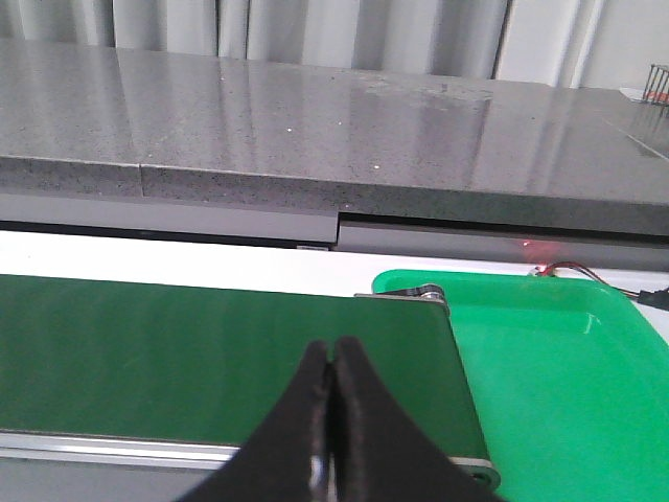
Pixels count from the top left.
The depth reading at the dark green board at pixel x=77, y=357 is 34.2 cm.
